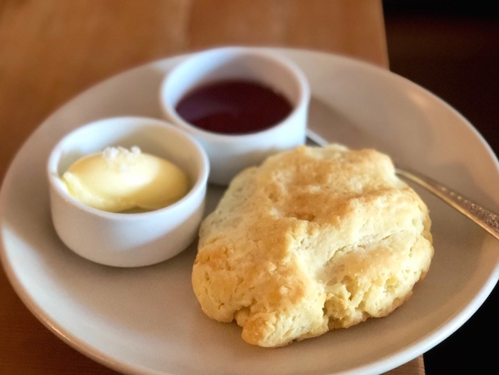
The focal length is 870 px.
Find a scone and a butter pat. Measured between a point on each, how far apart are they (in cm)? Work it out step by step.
Scone: pixel (311, 245), depth ≈ 32.9 cm
Butter pat: pixel (125, 181), depth ≈ 35.7 cm
Difference across the image ≈ 7.8 cm
Depth difference = 35.7 - 32.9 = 2.8 cm
Distance = √(difference across the image² + depth difference²) = √(7.8² + 2.8²) = 8.3 cm
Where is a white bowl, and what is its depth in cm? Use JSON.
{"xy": [128, 227], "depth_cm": 34.4}
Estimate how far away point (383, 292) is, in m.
0.321
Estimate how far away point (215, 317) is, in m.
0.331
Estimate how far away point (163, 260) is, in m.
0.359
